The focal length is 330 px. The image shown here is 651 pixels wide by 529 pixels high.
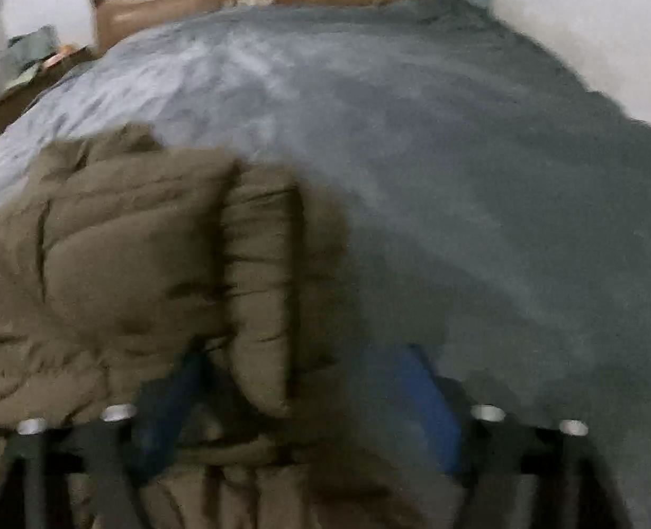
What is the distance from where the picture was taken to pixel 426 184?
307 mm

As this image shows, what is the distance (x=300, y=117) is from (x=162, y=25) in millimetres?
1161

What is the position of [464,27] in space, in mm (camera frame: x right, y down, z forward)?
(512, -831, 852)

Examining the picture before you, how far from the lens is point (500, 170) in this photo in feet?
1.035

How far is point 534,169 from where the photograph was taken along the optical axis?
31.7 centimetres

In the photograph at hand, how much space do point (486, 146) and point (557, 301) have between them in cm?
22.1

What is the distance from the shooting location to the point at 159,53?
2.581ft

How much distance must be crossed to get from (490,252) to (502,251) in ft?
0.038

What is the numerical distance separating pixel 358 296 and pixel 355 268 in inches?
1.01

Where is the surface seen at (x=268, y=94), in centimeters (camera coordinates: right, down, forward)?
(-8.9, -27.6, 47.3)

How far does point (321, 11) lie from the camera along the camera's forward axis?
0.956 m

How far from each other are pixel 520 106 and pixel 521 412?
48.6cm

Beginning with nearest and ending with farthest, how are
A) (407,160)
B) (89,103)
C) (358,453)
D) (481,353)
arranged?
(358,453), (481,353), (407,160), (89,103)

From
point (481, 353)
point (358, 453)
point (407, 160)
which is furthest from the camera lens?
point (407, 160)

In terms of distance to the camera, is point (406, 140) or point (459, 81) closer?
point (406, 140)

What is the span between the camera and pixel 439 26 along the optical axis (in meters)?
0.862

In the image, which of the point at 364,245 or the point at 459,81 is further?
the point at 459,81

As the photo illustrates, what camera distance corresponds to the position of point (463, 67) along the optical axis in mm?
548

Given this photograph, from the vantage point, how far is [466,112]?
0.408m

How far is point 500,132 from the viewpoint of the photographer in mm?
371

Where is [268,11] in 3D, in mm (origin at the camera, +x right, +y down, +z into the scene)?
(-198, -967, 960)

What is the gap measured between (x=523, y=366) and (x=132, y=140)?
363 mm

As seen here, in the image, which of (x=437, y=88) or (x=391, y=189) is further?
(x=437, y=88)
